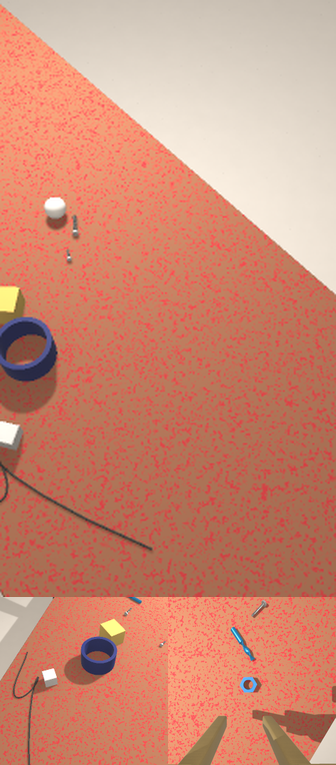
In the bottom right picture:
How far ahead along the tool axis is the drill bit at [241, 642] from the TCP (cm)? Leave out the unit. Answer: 6.7
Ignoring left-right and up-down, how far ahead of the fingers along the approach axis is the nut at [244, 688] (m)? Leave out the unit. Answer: 0.060
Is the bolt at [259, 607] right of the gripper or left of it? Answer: right
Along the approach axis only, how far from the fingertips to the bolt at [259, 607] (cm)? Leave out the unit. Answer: 6.5
